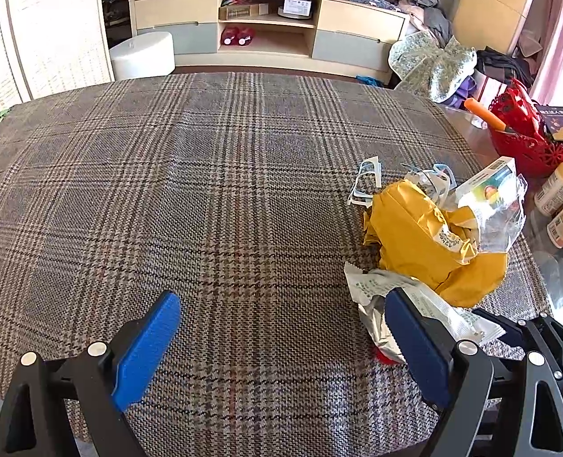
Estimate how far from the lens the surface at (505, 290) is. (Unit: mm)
229
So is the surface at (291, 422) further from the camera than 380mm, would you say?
No
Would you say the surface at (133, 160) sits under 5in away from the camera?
No
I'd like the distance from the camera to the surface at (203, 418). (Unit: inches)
5.9
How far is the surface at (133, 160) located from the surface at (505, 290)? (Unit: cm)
45.4
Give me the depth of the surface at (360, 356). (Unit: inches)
7.4
